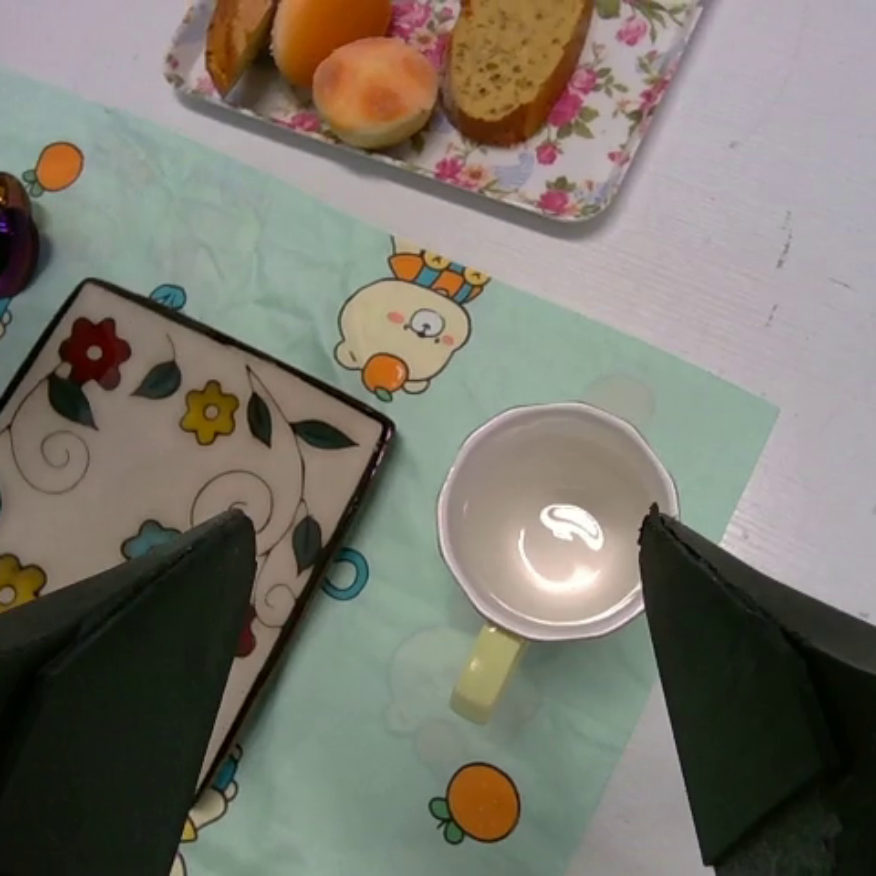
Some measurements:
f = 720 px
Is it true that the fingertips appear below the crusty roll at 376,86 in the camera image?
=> yes
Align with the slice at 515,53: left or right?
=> right
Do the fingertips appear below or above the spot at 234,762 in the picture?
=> above
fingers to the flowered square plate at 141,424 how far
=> approx. 29.8 centimetres
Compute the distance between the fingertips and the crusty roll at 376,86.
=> approx. 30.9 centimetres
